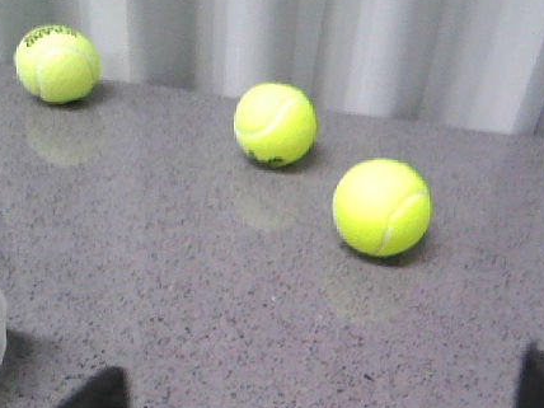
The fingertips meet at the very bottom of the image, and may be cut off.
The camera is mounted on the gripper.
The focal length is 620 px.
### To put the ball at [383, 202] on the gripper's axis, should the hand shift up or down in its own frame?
down

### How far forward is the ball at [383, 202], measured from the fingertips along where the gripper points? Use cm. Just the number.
28

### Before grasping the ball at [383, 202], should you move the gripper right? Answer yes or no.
yes

